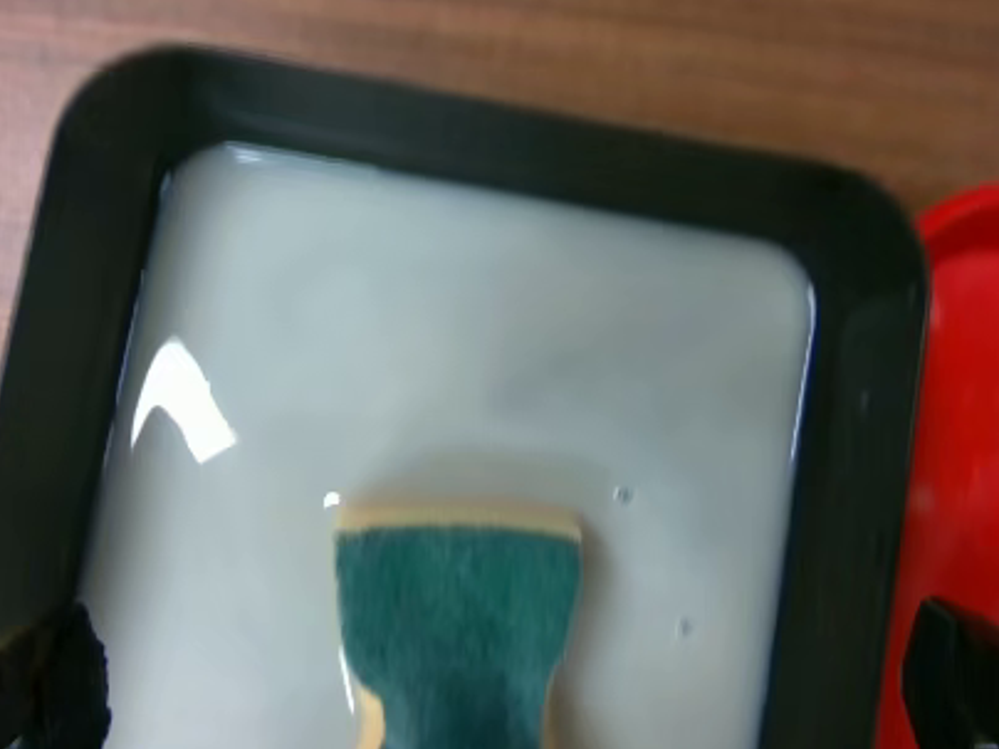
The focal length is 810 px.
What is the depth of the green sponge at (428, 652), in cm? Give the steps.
Physical span ≈ 4.8 cm
Edge pixels: (344, 652), (562, 652)
Apparent span = 562 - 344 = 218 px
Distance from the camera = focal length * physical span / apparent span = 810 * 4.8 / 218 = 17.8 cm
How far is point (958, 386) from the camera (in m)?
0.21
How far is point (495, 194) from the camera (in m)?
0.21
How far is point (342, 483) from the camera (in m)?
0.20
